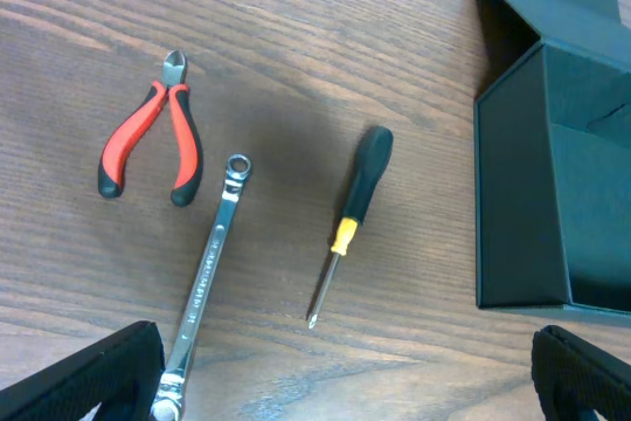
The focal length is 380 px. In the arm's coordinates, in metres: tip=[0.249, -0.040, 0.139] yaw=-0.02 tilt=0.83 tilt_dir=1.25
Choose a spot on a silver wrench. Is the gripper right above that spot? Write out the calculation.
Silver wrench: pixel (173, 390)
Where the gripper would land: (271, 340)
Error right in the picture ≈ -0.052 m
Error up in the picture ≈ -0.026 m
Picture right, in the arm's axes = (cos(yaw), sin(yaw)) = (cos(-0.02), sin(-0.02)) = (1.000, -0.020)
Picture up, in the arm's axes = (-sin(yaw), cos(yaw)) = (0.020, 1.000)
Move = error right × picture right + error up × picture up = -0.052 × (1.000, -0.020) + (-0.026) × (0.020, 1.000) = (-0.053, -0.025) m
Target = tip + move = (0.249, -0.040) + (-0.053, -0.025) = (0.196, -0.065) m
Length of the move = √((-0.053)² + (-0.025)²) = 0.059 m
Lined up (within 0.02 m)? 0.059 ≥ 0.02, so no
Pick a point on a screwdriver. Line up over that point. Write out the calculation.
Screwdriver: pixel (375, 147)
Where the gripper would land: (271, 340)
Error right in the picture ≈ 0.061 m
Error up in the picture ≈ 0.131 m
Picture right, in the arm's axes = (cos(yaw), sin(yaw)) = (cos(-0.02), sin(-0.02)) = (1.000, -0.020)
Picture up, in the arm's axes = (-sin(yaw), cos(yaw)) = (0.020, 1.000)
Move = error right × picture right + error up × picture up = 0.061 × (1.000, -0.020) + 0.131 × (0.020, 1.000) = (0.064, 0.130) m
Target = tip + move = (0.249, -0.040) + (0.064, 0.130) = (0.313, 0.090) m
Length of the move = √(0.064² + 0.130²) = 0.145 m
Lined up before moving (within 0.02 m)? 0.145 ≥ 0.02, so no
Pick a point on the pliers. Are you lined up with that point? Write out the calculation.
Pliers: pixel (126, 136)
Where the gripper would land: (271, 340)
Error right in the picture ≈ -0.098 m
Error up in the picture ≈ 0.118 m
Picture right, in the arm's axes = (cos(yaw), sin(yaw)) = (cos(-0.02), sin(-0.02)) = (1.000, -0.020)
Picture up, in the arm's axes = (-sin(yaw), cos(yaw)) = (0.020, 1.000)
Move = error right × picture right + error up × picture up = -0.098 × (1.000, -0.020) + 0.118 × (0.020, 1.000) = (-0.096, 0.120) m
Target = tip + move = (0.249, -0.040) + (-0.096, 0.120) = (0.153, 0.080) m
Length of the move = √((-0.096)² + 0.120²) = 0.154 m
Lined up (within 0.02 m)? 0.154 ≥ 0.02, so no
